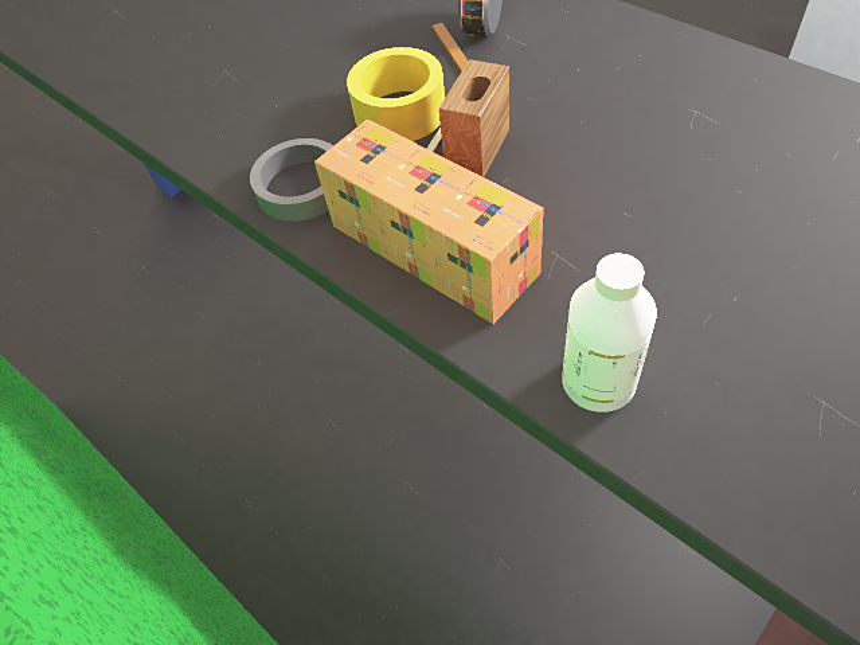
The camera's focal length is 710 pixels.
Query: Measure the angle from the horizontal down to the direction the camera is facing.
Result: ~54°
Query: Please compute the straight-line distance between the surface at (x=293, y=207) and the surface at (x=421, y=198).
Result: ~16.3 cm
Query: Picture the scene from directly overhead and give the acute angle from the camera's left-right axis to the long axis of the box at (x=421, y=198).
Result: ~40°
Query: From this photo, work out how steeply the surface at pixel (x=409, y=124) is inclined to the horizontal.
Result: ~90°
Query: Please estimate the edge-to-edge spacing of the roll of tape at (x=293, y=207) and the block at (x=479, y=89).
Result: ~10.1 cm
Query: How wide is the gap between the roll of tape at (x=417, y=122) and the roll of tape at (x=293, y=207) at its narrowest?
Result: ~4.8 cm
